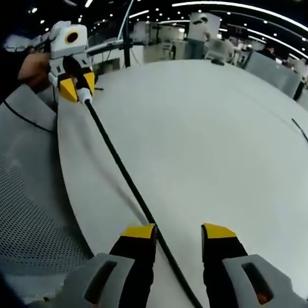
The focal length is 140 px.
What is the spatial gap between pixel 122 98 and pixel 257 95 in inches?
20.45

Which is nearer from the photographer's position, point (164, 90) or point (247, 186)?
point (247, 186)

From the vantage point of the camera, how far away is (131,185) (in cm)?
16.2

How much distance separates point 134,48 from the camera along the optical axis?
4.988 ft

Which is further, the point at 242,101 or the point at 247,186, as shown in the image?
the point at 242,101

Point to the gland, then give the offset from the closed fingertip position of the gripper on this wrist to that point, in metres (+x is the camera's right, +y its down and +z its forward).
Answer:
[83,98], offset (-0.131, -0.150, 0.053)

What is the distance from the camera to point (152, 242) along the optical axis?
0.252 feet

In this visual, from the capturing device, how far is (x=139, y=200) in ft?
0.50

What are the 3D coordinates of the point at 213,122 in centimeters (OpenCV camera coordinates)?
(12.4, -6.9, 26.3)

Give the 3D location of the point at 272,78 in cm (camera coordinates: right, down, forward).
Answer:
(85.9, -59.4, 60.0)

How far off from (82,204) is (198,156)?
18.8 cm

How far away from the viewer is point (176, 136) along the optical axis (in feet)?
0.78

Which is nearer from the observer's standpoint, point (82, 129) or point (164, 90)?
point (82, 129)

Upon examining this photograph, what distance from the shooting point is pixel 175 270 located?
10.4 centimetres

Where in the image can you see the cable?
(125, 176)

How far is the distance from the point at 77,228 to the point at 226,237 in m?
0.18

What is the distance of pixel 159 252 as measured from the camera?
0.12 metres

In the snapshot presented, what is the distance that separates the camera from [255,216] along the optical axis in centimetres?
13.2

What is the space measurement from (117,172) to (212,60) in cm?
97.2
